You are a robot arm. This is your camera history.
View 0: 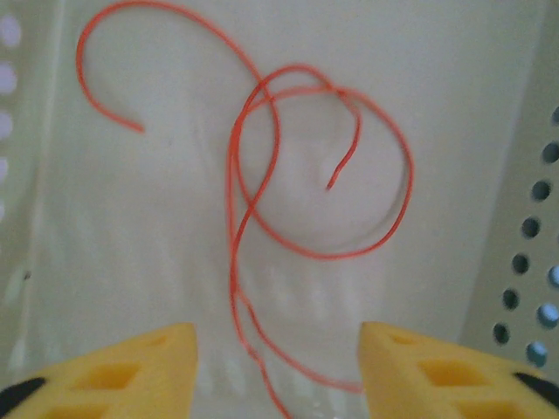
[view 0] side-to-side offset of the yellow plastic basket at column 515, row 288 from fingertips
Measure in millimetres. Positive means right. +96
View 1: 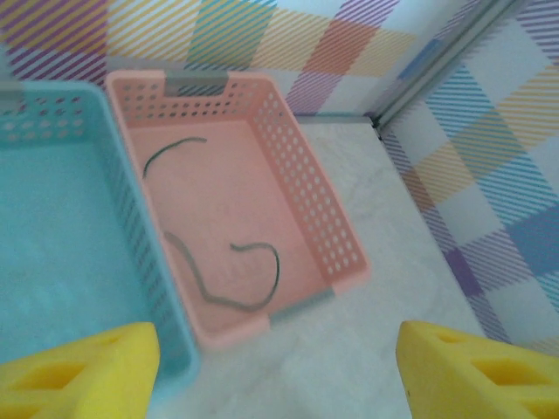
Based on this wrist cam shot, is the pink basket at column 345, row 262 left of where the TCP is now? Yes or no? No
